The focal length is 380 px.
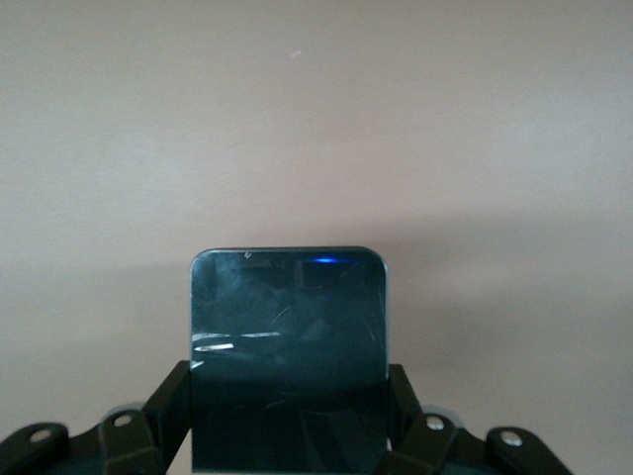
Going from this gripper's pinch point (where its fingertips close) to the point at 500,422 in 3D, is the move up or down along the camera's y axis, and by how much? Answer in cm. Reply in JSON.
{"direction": "down", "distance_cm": 6.9}

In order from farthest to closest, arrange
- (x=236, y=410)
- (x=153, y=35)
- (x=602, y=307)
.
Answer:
(x=602, y=307) → (x=153, y=35) → (x=236, y=410)

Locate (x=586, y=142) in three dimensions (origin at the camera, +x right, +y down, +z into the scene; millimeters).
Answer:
(178, -65, 253)

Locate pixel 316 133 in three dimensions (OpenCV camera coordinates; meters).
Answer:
(-0.002, -0.069, 0.248)

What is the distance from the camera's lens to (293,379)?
0.464 feet

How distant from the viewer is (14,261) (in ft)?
0.817

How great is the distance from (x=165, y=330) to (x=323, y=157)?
0.155 m

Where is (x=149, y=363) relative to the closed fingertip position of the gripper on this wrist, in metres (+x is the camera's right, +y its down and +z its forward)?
(-0.103, 0.024, 0.092)

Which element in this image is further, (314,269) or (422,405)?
(422,405)

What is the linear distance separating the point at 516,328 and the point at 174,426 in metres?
0.227

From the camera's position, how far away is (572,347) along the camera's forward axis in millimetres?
263

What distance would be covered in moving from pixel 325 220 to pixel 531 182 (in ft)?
0.459

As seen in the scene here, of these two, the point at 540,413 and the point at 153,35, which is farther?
the point at 540,413

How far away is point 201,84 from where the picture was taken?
244 millimetres

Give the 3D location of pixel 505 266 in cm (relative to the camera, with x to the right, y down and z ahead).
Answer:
(12.7, 1.9, 25.8)

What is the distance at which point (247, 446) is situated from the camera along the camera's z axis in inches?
5.48

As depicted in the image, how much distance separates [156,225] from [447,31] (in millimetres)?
227

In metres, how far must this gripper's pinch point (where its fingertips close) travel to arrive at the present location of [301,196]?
0.124

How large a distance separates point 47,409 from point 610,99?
1.409 feet

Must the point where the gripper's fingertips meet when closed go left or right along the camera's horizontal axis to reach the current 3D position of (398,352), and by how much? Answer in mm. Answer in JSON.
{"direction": "right", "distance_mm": 65}

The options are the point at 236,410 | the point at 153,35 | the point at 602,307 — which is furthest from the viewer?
the point at 602,307

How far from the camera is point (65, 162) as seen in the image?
0.805 feet

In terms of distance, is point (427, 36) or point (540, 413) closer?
point (427, 36)

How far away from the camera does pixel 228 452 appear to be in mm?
139

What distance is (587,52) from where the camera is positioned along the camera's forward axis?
9.78 inches

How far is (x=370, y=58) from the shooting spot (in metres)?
0.245

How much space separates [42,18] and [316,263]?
0.247 m
